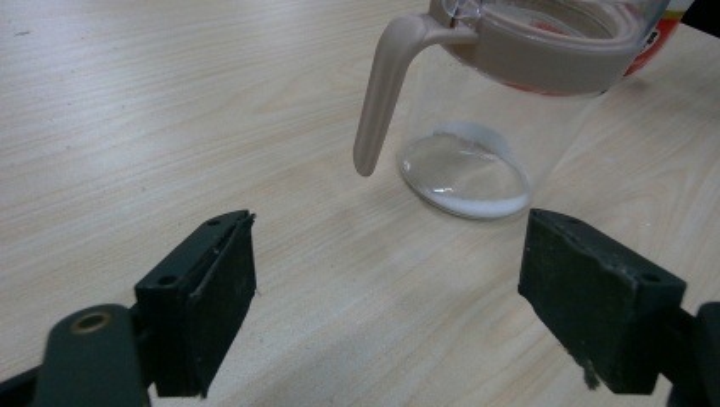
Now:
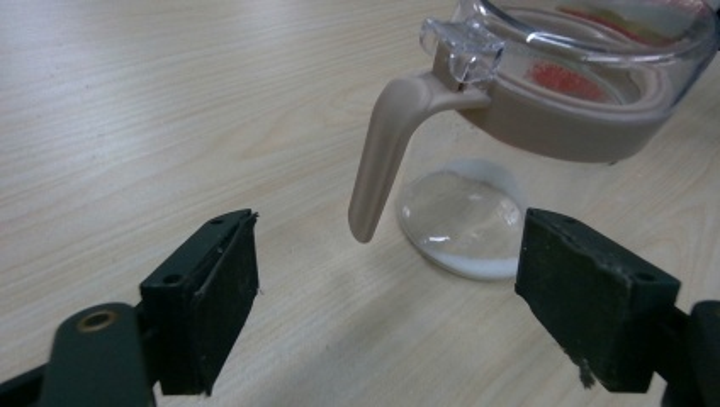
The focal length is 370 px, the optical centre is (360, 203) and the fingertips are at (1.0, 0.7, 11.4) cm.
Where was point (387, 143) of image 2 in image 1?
[388, 74]
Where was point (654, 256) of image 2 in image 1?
[635, 208]
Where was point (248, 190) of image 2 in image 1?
[262, 139]
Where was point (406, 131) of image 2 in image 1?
[404, 60]
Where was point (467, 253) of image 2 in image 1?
[461, 195]
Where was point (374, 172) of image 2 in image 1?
[377, 106]
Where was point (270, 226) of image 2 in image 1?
[281, 169]
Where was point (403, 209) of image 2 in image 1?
[404, 162]
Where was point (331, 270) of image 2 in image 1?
[337, 205]
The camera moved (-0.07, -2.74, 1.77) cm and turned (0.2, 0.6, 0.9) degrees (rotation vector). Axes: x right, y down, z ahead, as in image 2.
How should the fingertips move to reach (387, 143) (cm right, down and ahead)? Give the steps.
In image 1: (388, 74)
Lens distortion: small
With the camera's turn undone = (388, 74) rotated by (-0.2, -0.6, -0.9) degrees = (382, 75)
Disparity in y = 75 - 143 = -68 px
Pixels from centre = 75 - 203 = -128 px
Depth = (focal length * move down - pixels from centre * move ahead) / disparity = (370 * (-2.74) - (-128) * 1.77) / (-68) = (-1013.8 - (-226.56)) / (-68) = -787.24 / (-68) = 11.6 cm
Right of the camera = (x - centre x) * depth / focal length = (387 - 360) * 11.6 / 370 = 0.8 cm
Down from the camera = (y - centre y) * depth / focal length = (143 - 203) * 11.6 / 370 = -1.9 cm
From the fingertips = (right, down, depth) - fingertips = (0.8, -1.9, 11.6) - (1.0, 0.7, 11.4) = (-0.2, -2.6, 0.2) cm
Between the fingers? no
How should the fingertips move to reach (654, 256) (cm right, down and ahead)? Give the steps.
In image 1: (635, 208)
Lens distortion: small
With the camera's turn undone = (635, 208) rotated by (-0.2, -0.6, -0.9) degrees = (629, 205)
Disparity in y = 205 - 256 = -51 px
Pixels from centre = 205 - 203 = 2 px
Depth = (focal length * move down - pixels from centre * move ahead) / disparity = (370 * (-2.74) - 2 * 1.77) / (-51) = (-1013.8 - 3.54) / (-51) = -1017.34 / (-51) = 19.9 cm
Right of the camera ≈ 16.0 cm
Down from the camera ≈ 2.9 cm
From the fingertips = (right, down, depth) - fingertips = (16.0, 2.9, 19.9) - (1.0, 0.7, 11.4) = (15.0, 2.2, 8.5) cm
Between the fingers? no
